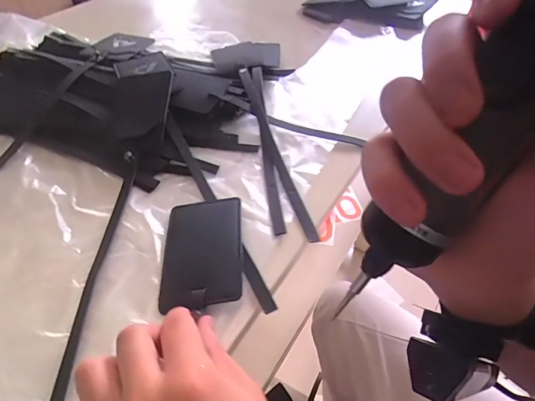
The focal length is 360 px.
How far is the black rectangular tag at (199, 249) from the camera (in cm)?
28.6
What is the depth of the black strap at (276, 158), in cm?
36.9
